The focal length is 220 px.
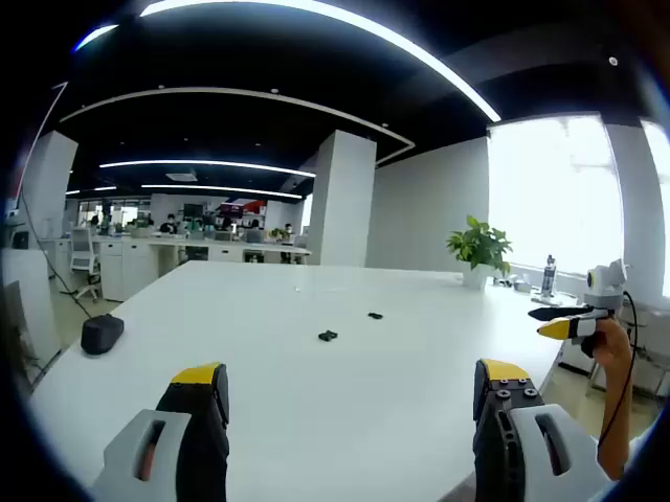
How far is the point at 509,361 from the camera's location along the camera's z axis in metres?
0.265

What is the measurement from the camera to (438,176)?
109.56 inches

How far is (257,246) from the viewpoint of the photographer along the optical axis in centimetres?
277.5

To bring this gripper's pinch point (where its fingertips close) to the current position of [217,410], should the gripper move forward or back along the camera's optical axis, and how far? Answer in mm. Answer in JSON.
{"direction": "back", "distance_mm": 58}

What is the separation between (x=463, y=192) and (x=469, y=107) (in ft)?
3.718

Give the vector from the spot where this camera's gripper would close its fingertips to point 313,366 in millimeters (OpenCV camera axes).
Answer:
(-37, 79, 134)

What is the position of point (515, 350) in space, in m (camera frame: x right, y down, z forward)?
(0.317, 0.161, 0.299)

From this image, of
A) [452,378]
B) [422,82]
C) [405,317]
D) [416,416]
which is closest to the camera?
[416,416]

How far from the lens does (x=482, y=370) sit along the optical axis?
8.8cm

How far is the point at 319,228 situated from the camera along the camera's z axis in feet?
10.154

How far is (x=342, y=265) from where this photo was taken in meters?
3.191

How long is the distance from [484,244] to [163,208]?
7.118 m

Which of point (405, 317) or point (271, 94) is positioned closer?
point (405, 317)

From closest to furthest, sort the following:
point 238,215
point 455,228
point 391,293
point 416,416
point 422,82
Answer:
point 416,416, point 391,293, point 422,82, point 455,228, point 238,215

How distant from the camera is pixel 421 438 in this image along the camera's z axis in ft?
0.463

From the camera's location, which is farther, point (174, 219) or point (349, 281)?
point (174, 219)

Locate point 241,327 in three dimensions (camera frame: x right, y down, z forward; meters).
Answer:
(-0.175, 0.107, 0.336)

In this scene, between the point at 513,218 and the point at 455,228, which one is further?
the point at 455,228

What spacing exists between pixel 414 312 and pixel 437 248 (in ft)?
8.390

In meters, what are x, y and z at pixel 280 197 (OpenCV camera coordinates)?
(-1.655, -1.719, 5.318)

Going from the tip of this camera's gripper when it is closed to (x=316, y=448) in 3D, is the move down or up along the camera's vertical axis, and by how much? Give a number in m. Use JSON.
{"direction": "down", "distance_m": 0.094}

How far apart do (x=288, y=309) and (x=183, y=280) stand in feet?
1.251

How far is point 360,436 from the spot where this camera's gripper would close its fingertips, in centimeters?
10.0

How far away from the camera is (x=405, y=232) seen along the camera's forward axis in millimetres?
3380

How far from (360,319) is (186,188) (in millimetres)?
6680

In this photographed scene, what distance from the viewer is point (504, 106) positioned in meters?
1.509

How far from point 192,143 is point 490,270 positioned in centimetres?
488.5
